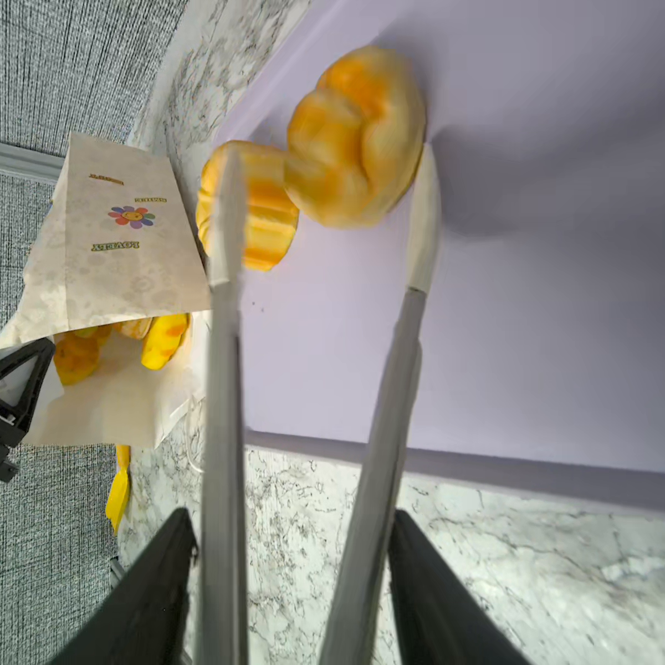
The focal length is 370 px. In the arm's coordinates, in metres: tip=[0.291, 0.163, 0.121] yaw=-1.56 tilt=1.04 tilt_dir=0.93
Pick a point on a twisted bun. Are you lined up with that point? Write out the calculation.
Twisted bun: at (356, 137)
Going straight down, the gripper lands at: (493, 458)
Gap right in the image ≈ -0.032 m
Gap up in the image ≈ 0.133 m
Image right, in the arm's axes = (cos(yaw), sin(yaw)) = (cos(-1.56), sin(-1.56)) = (0.011, -1.000)
Image up, in the arm's axes = (-sin(yaw), cos(yaw)) = (1.000, 0.011)
Move = gap right · image right + gap up · image up = -0.032 · (0.011, -1.000) + 0.133 · (1.000, 0.011) = (0.133, 0.033) m
Target = tip + move = (0.291, 0.163) + (0.133, 0.033) = (0.424, 0.196) m
Length of the move = √(0.133² + 0.033²) = 0.137 m
Lined up (within 0.02 m)? 0.137 ≥ 0.02, so no
